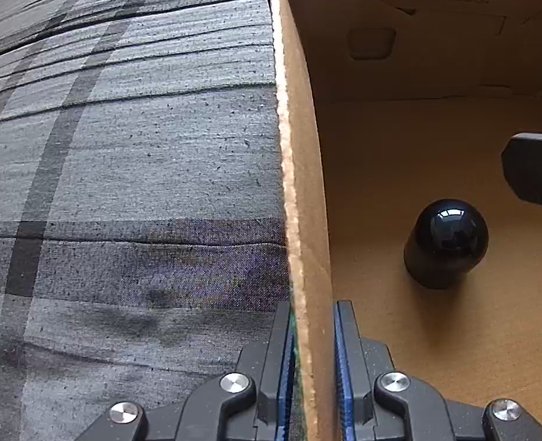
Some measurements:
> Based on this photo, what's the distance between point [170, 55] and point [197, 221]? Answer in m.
0.16 meters
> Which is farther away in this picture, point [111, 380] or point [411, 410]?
point [111, 380]
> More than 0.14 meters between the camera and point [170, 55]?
yes
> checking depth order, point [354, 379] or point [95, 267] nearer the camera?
point [354, 379]
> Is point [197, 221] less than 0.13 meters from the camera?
no
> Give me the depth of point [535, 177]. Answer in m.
0.08 meters
